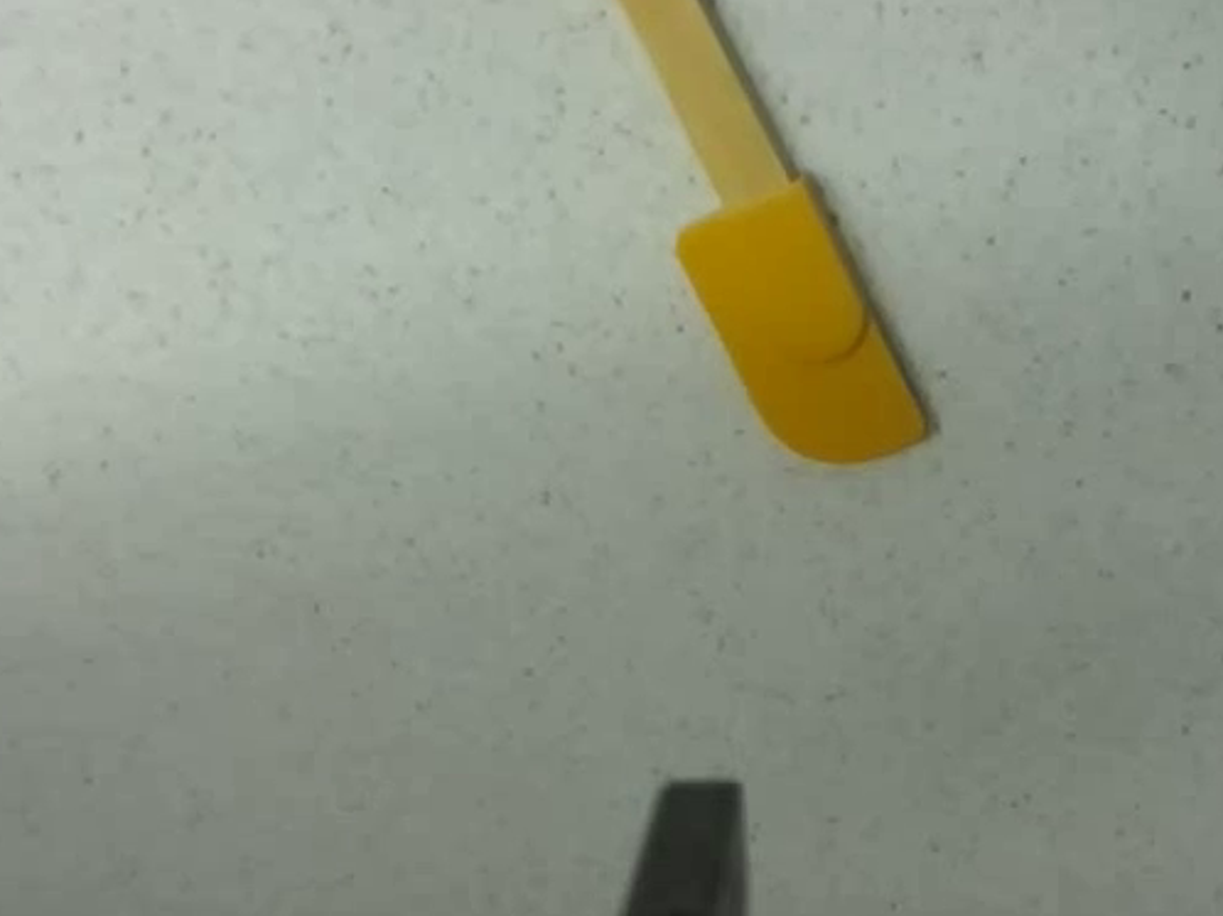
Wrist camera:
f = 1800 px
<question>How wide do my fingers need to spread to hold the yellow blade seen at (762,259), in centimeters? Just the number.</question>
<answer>3.5</answer>
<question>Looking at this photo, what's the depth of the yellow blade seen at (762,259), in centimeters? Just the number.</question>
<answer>40.9</answer>
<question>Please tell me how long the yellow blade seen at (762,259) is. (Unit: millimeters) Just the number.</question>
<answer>67</answer>
